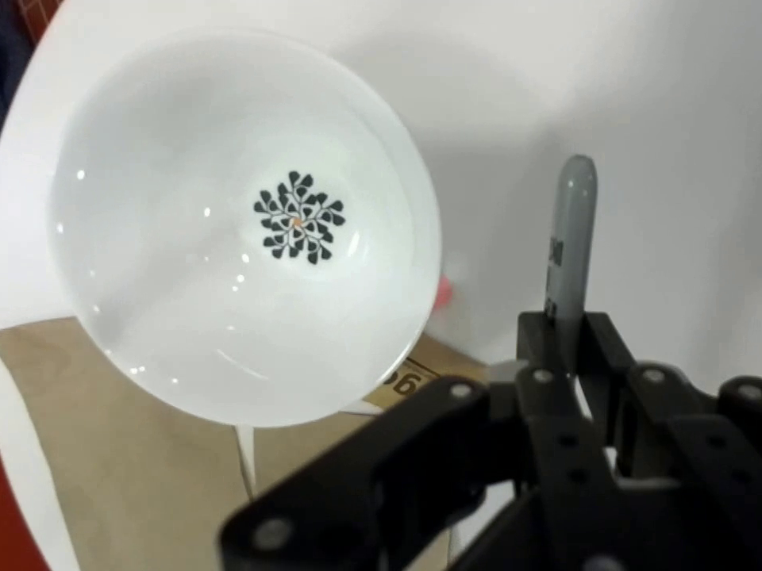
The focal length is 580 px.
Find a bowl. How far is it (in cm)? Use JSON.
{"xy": [206, 317], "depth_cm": 25.7}
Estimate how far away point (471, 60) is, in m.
0.255
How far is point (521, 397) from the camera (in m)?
0.120
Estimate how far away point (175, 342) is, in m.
0.243
